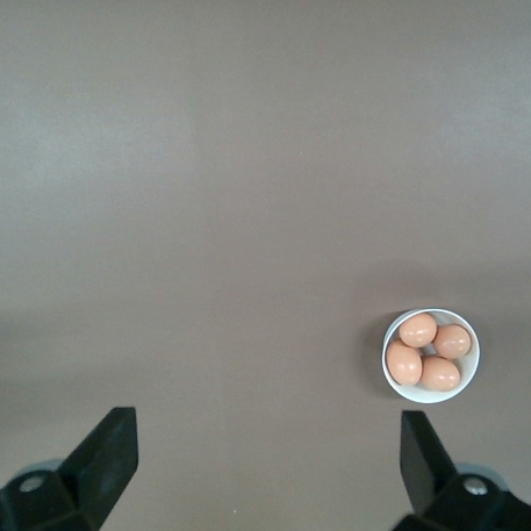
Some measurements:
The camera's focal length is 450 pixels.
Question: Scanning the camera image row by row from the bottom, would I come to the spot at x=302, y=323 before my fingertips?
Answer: No.

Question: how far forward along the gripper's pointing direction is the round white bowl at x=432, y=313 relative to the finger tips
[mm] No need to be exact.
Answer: 385

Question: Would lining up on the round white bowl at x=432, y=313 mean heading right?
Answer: Yes.

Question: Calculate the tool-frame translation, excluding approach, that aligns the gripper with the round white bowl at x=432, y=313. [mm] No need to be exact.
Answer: right by 175 / down by 56

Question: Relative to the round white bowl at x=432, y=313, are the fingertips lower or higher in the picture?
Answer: Lower.

